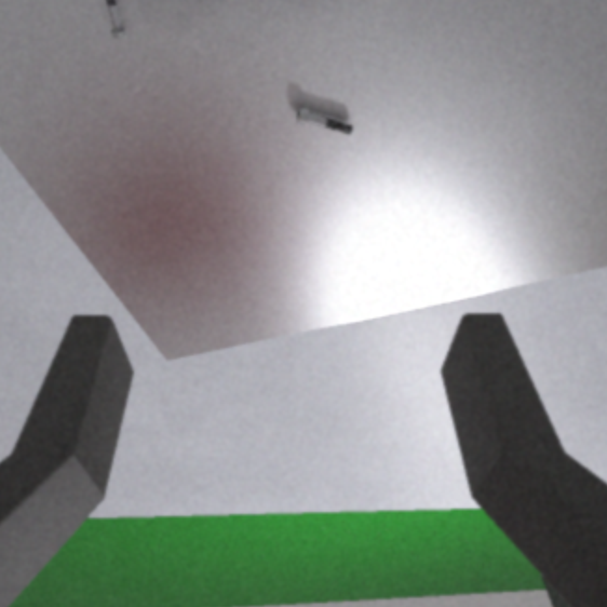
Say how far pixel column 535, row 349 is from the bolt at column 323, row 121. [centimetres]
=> 23.1 cm
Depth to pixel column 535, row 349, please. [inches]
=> 13.5 in
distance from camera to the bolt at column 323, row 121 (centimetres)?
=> 18.7 cm
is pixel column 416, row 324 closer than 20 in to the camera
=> yep
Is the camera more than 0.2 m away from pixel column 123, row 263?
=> yep
